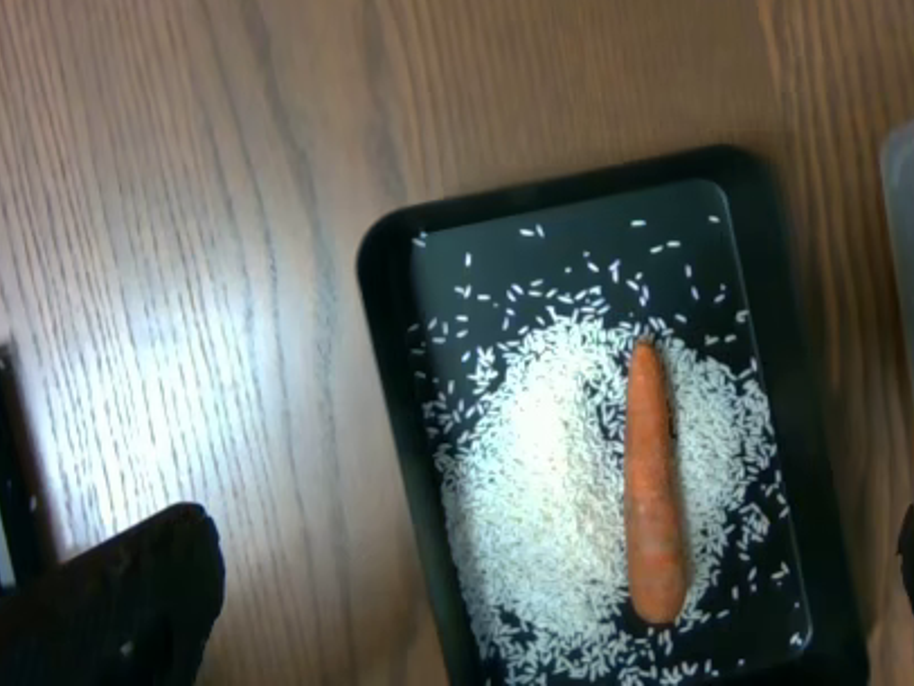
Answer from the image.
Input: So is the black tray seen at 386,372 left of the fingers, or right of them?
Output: left
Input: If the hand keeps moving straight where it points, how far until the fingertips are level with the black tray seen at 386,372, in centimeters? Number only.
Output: 21.8
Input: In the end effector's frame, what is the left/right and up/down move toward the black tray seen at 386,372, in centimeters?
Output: left 8.0, then down 11.6
